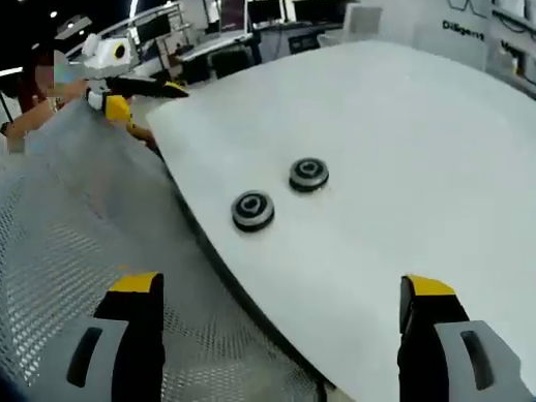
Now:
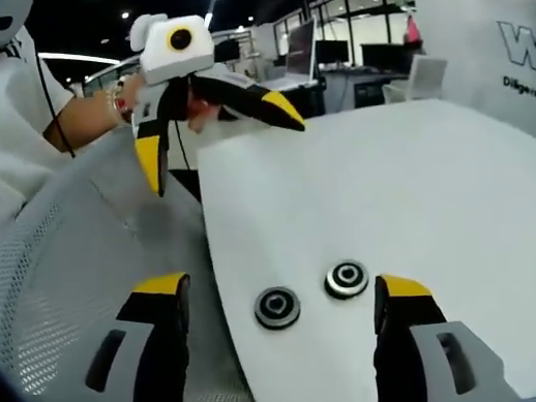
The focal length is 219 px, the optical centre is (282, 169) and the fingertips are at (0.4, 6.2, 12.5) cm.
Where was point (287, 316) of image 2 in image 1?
[262, 213]
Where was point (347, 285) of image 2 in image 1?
[309, 177]
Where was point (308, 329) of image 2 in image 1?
[285, 226]
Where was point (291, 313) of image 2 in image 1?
[266, 210]
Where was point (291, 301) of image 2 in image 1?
[263, 199]
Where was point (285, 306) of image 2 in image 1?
[259, 204]
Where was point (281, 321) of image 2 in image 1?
[259, 219]
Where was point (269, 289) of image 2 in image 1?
[242, 195]
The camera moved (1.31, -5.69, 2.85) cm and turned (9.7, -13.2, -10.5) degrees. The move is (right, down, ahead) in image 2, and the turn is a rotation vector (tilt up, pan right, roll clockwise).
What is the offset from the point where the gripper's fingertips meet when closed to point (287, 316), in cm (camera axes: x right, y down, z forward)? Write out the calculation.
Same point in image 1: (262, 213)
Lens distortion: too large to triangulate
Depth ≈ 16.0 cm
Right of the camera ≈ 0.4 cm
Down from the camera ≈ 12.8 cm
Offset = (right, down, depth) − fingertips = (0.4, 12.8, 16.0) − (0.4, 6.2, 12.5) = (0.0, 6.6, 3.5) cm
Is that point where the fingertips would close? no
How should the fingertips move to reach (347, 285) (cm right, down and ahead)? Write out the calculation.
Same point in image 1: (309, 177)
Lens distortion: too large to triangulate
Depth ≈ 17.9 cm
Right of the camera ≈ 6.1 cm
Down from the camera ≈ 10.9 cm
Offset = (right, down, depth) − fingertips = (6.1, 10.9, 17.9) − (0.4, 6.2, 12.5) = (5.7, 4.7, 5.4) cm
Is that point where the fingertips would close? no
